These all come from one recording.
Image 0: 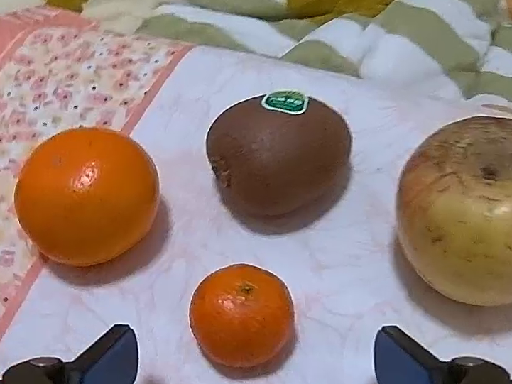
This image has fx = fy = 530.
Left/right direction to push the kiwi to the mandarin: left.
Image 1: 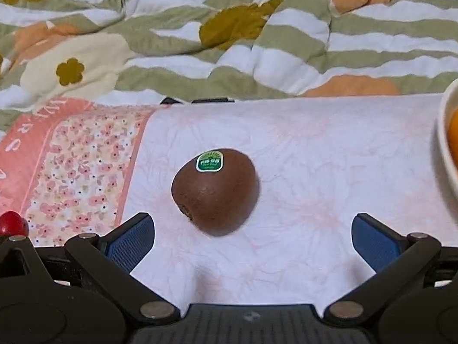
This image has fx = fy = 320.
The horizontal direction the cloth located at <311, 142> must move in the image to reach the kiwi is left.
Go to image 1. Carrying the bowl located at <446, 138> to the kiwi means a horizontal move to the left in the frame.
